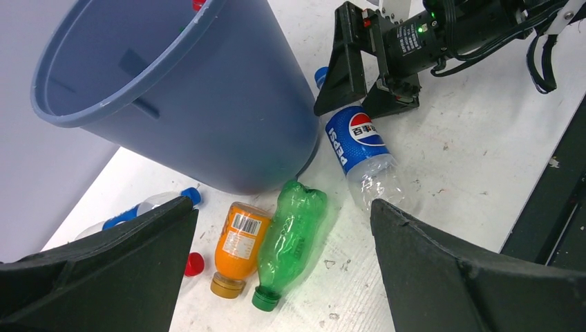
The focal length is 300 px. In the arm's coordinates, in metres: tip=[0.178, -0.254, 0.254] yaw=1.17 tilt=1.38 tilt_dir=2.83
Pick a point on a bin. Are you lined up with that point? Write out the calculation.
Bin: at (186, 97)
Spot straight below the gripper: (371, 273)
Gap right in the image ≈ -0.088 m
Gap up in the image ≈ 0.104 m
Image right, in the arm's axes = (cos(yaw), sin(yaw)) = (cos(1.17), sin(1.17)) = (0.390, 0.921)
Image up, in the arm's axes = (-sin(yaw), cos(yaw)) = (-0.921, 0.390)
Move = gap right · image right + gap up · image up = -0.088 · (0.390, 0.921) + 0.104 · (-0.921, 0.390) = (-0.130, -0.040) m
Target = tip + move = (0.178, -0.254) + (-0.130, -0.040) = (0.048, -0.294) m
Length of the move = √((-0.130)² + (-0.040)²) = 0.136 m
Lined up (within 0.02 m)? 0.136 ≥ 0.02, so no
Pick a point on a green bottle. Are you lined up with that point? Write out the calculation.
Green bottle: at (294, 238)
Spot straight below the gripper: (371, 273)
Gap right in the image ≈ -0.079 m
Gap up in the image ≈ 0.037 m
Image right, in the arm's axes = (cos(yaw), sin(yaw)) = (cos(1.17), sin(1.17)) = (0.390, 0.921)
Image up, in the arm's axes = (-sin(yaw), cos(yaw)) = (-0.921, 0.390)
Move = gap right · image right + gap up · image up = -0.079 · (0.390, 0.921) + 0.037 · (-0.921, 0.390) = (-0.065, -0.058) m
Target = tip + move = (0.178, -0.254) + (-0.065, -0.058) = (0.113, -0.312) m
Length of the move = √((-0.065)² + (-0.058)²) = 0.087 m
Lined up (within 0.02 m)? 0.087 ≥ 0.02, so no
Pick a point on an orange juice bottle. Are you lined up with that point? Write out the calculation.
Orange juice bottle: at (238, 243)
Spot straight below the gripper: (371, 273)
Gap right in the image ≈ -0.149 m
Gap up in the image ≈ 0.034 m
Image right, in the arm's axes = (cos(yaw), sin(yaw)) = (cos(1.17), sin(1.17)) = (0.390, 0.921)
Image up, in the arm's axes = (-sin(yaw), cos(yaw)) = (-0.921, 0.390)
Move = gap right · image right + gap up · image up = -0.149 · (0.390, 0.921) + 0.034 · (-0.921, 0.390) = (-0.089, -0.124) m
Target = tip + move = (0.178, -0.254) + (-0.089, -0.124) = (0.089, -0.378) m
Length of the move = √((-0.089)² + (-0.124)²) = 0.153 m
Lined up (within 0.02 m)? 0.153 ≥ 0.02, so no
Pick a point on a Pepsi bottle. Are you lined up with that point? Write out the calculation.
Pepsi bottle: at (363, 155)
Spot straight below the gripper: (371, 273)
Gap right in the image ≈ 0.014 m (as if seen from straight overhead; perspective puts the point's pixel left of the landing spot)
Gap up in the image ≈ 0.123 m
Image right, in the arm's axes = (cos(yaw), sin(yaw)) = (cos(1.17), sin(1.17)) = (0.390, 0.921)
Image up, in the arm's axes = (-sin(yaw), cos(yaw)) = (-0.921, 0.390)
Move = gap right · image right + gap up · image up = 0.014 · (0.390, 0.921) + 0.123 · (-0.921, 0.390) = (-0.108, 0.061) m
Target = tip + move = (0.178, -0.254) + (-0.108, 0.061) = (0.070, -0.193) m
Length of the move = √((-0.108)² + 0.061²) = 0.124 m
Lined up (within 0.02 m)? 0.124 ≥ 0.02, so no
